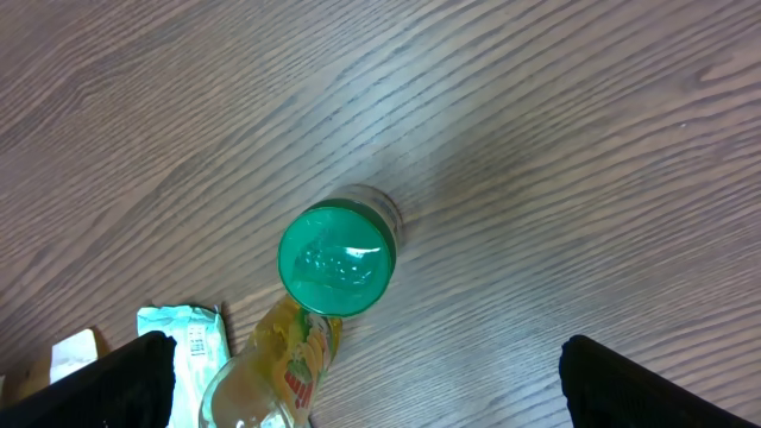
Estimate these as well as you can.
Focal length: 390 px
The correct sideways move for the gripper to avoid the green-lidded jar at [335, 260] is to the right.
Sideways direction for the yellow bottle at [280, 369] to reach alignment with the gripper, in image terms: right.
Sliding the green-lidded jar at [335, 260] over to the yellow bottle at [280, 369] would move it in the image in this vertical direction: down.
